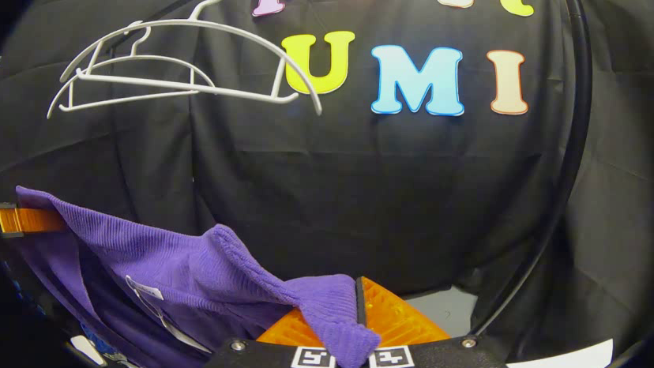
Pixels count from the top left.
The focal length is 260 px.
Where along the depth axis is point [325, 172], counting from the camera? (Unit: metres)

1.201 m

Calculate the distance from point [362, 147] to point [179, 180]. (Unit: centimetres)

97.0 cm

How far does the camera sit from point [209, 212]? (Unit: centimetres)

137.5 cm

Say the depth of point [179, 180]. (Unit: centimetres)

119.7 cm

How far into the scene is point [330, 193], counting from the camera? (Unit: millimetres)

1225 mm

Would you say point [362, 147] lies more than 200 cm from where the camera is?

nope

